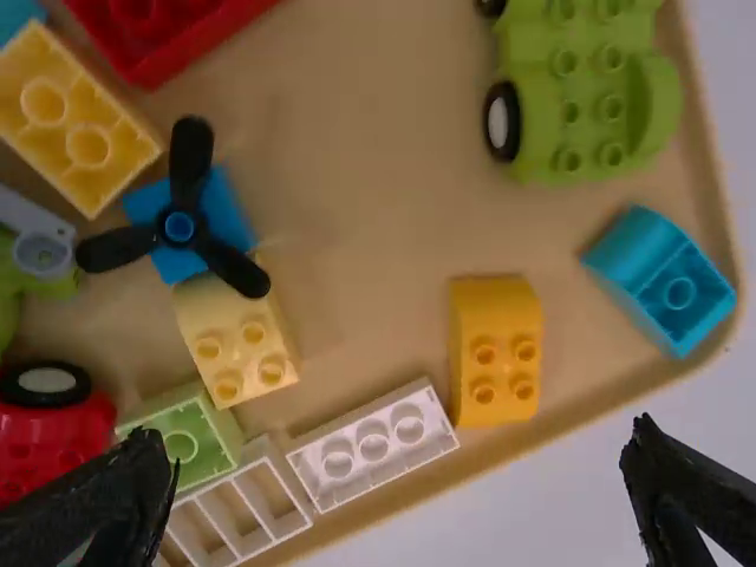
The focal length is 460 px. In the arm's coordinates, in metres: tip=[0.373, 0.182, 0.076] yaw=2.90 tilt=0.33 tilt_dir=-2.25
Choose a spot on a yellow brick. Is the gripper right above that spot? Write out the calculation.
Yellow brick: at (62, 121)
Spot straight below the gripper: (356, 333)
Offset right in the picture ≈ -0.094 m
Offset up in the picture ≈ 0.079 m
Picture right, in the arm's axes = (cos(yaw), sin(yaw)) = (cos(2.90), sin(2.90)) = (-0.971, 0.239)
Picture up, in the arm's axes = (-sin(yaw), cos(yaw)) = (-0.239, -0.971)
Move = offset right * picture right + offset up * picture up = -0.094 * (-0.971, 0.239) + 0.079 * (-0.239, -0.971) = (0.072, -0.099) m
Goal = tip + move = (0.373, 0.182) + (0.072, -0.099) = (0.445, 0.083) m
Distance to move = sqrt(0.072^2 + (-0.099)^2) = 0.122 m
Lined up (within 0.02 m)? 0.122 >= 0.02, so no
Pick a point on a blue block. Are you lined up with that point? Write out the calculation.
Blue block: at (646, 262)
Spot straight below the gripper: (356, 333)
Offset right in the picture ≈ 0.112 m
Offset up in the picture ≈ 0.031 m
Picture right, in the arm's axes = (cos(yaw), sin(yaw)) = (cos(2.90), sin(2.90)) = (-0.971, 0.239)
Picture up, in the arm's axes = (-sin(yaw), cos(yaw)) = (-0.239, -0.971)
Move = offset right * picture right + offset up * picture up = 0.112 * (-0.971, 0.239) + 0.031 * (-0.239, -0.971) = (-0.116, -0.003) m
Goal = tip + move = (0.373, 0.182) + (-0.116, -0.003) = (0.257, 0.179) m
Distance to move = sqrt((-0.116)^2 + (-0.003)^2) = 0.116 m
Lined up (within 0.02 m)? 0.116 >= 0.02, so no
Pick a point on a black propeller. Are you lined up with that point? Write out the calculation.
Black propeller: at (180, 227)
Spot straight below the gripper: (356, 333)
Offset right in the picture ≈ -0.060 m
Offset up in the picture ≈ 0.045 m
Picture right, in the arm's axes = (cos(yaw), sin(yaw)) = (cos(2.90), sin(2.90)) = (-0.971, 0.239)
Picture up, in the arm's axes = (-sin(yaw), cos(yaw)) = (-0.239, -0.971)
Move = offset right * picture right + offset up * picture up = -0.060 * (-0.971, 0.239) + 0.045 * (-0.239, -0.971) = (0.048, -0.058) m
Goal = tip + move = (0.373, 0.182) + (0.048, -0.058) = (0.421, 0.124) m
Distance to move = sqrt(0.048^2 + (-0.058)^2) = 0.075 m
Lined up (within 0.02 m)? 0.075 >= 0.02, so no
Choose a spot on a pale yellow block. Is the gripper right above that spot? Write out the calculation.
Pale yellow block: at (234, 336)
Spot straight below the gripper: (356, 333)
Offset right in the picture ≈ -0.045 m
Offset up in the picture ≈ 0.006 m
Picture right, in the arm's axes = (cos(yaw), sin(yaw)) = (cos(2.90), sin(2.90)) = (-0.971, 0.239)
Picture up, in the arm's axes = (-sin(yaw), cos(yaw)) = (-0.239, -0.971)
Move = offset right * picture right + offset up * picture up = -0.045 * (-0.971, 0.239) + 0.006 * (-0.239, -0.971) = (0.042, -0.017) m
Goal = tip + move = (0.373, 0.182) + (0.042, -0.017) = (0.415, 0.165) m
Distance to move = sqrt(0.042^2 + (-0.017)^2) = 0.045 m
Lined up (within 0.02 m)? 0.045 >= 0.02, so no
